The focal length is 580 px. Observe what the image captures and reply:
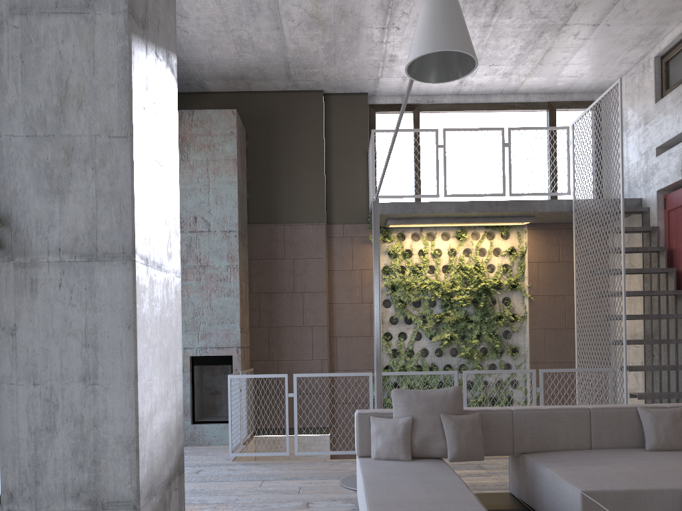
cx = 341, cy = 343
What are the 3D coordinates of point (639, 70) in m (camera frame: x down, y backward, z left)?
(-3.72, -7.97, -4.07)

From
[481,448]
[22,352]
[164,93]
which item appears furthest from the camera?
[481,448]

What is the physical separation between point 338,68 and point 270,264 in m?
2.87

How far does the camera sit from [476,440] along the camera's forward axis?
439 cm

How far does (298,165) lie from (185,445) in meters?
4.36

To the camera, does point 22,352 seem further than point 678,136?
No

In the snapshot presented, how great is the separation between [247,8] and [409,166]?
3.35m

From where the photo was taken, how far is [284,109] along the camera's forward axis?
342 inches

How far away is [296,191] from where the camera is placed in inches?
342

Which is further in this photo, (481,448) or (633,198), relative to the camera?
(633,198)

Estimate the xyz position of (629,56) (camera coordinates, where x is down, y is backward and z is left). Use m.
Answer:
(-3.85, -7.84, -3.86)

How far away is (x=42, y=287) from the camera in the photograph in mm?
1704

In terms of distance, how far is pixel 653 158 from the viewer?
7647 millimetres

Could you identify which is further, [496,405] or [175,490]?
[496,405]

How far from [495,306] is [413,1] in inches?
171

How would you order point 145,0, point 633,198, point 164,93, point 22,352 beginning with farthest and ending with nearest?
point 633,198, point 164,93, point 145,0, point 22,352

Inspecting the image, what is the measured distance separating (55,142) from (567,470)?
3.60 metres

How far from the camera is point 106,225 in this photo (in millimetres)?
1704

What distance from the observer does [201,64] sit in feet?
25.7

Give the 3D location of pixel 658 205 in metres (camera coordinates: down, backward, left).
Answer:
(-1.79, -7.59, -4.12)

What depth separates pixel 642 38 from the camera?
7360mm

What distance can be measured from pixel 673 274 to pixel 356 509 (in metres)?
5.22

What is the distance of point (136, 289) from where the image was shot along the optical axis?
5.62 feet
